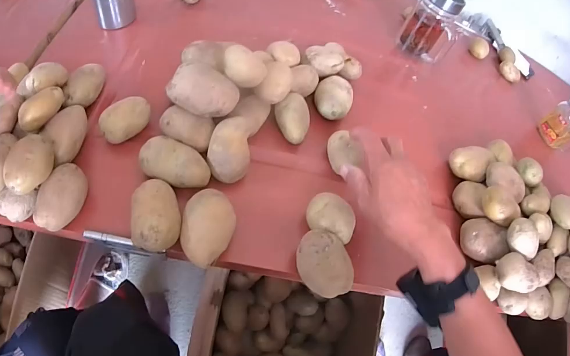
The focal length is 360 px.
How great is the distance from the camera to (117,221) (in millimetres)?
415

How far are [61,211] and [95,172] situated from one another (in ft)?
0.31

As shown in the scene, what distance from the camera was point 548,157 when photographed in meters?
0.67

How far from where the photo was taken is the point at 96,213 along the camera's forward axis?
1.354ft

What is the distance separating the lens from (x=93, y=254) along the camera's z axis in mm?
733

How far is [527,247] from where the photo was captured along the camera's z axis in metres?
0.40

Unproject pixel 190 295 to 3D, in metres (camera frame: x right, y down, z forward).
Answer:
(-0.215, 0.261, 0.758)

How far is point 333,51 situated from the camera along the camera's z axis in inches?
20.80

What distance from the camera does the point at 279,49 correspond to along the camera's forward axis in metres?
0.51

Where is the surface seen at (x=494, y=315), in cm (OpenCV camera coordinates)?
(21.2, 12.6, 29.3)

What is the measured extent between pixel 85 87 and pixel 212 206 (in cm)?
26.7

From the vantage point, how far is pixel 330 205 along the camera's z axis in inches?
16.22

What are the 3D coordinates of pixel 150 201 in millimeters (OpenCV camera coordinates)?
(-141, 21, 358)

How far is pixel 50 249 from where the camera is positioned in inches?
20.35
